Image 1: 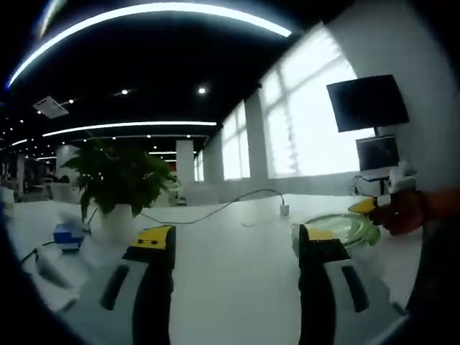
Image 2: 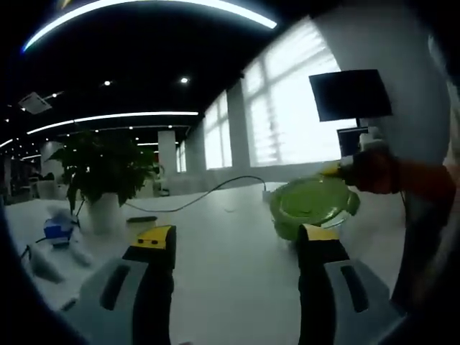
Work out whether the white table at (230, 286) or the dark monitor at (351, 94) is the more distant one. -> The dark monitor.
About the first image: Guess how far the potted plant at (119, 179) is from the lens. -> Around 28.3 cm.
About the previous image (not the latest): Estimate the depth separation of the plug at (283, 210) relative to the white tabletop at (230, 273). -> Around 40.5 cm.
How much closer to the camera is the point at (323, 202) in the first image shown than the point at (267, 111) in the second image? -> 131.0 cm.
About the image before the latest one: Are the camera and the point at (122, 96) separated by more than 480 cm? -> No.
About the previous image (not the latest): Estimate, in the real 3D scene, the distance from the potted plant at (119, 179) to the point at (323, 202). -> Around 95.4 cm.
